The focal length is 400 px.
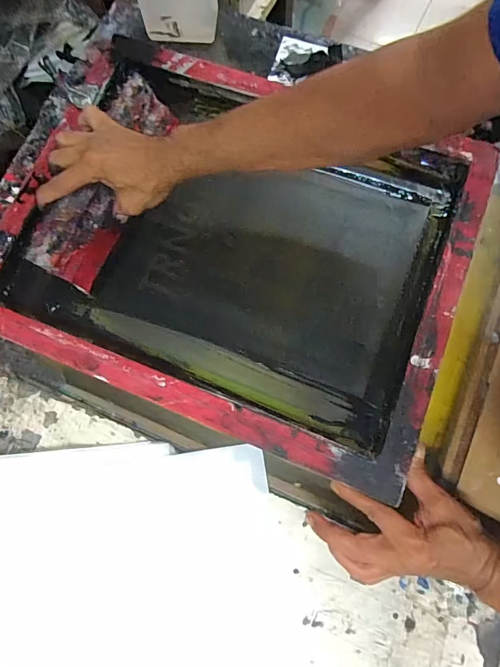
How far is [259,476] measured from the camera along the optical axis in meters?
0.439

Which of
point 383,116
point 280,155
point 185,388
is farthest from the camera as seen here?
point 185,388

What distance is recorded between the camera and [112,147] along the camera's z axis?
38.5cm

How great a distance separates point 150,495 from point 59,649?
0.170 metres

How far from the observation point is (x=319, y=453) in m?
0.396

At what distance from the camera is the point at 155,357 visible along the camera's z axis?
1.479ft

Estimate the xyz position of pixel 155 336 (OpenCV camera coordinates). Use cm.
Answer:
(-10.7, 0.3, 45.7)

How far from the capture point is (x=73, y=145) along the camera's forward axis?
393mm

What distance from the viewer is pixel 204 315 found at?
464 millimetres

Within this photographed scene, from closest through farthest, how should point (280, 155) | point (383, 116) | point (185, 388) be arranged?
point (383, 116)
point (280, 155)
point (185, 388)

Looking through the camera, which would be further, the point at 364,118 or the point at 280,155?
the point at 280,155

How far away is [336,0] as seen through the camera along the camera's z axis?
4.570 feet

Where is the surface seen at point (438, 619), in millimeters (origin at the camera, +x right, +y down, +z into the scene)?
(183, 278, 410)

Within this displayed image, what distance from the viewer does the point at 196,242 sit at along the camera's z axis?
18.97 inches

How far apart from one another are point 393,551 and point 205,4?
25.45 inches

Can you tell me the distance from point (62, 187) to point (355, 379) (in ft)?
1.190

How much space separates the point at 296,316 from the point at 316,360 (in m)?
0.055

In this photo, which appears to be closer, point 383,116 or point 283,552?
point 383,116

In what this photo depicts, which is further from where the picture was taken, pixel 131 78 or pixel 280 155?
pixel 131 78

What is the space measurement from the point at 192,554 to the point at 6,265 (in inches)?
14.74

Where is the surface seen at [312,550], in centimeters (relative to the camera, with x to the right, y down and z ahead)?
(6.4, 22.1, 42.4)

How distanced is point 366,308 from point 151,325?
247mm

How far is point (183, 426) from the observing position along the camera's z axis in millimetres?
450
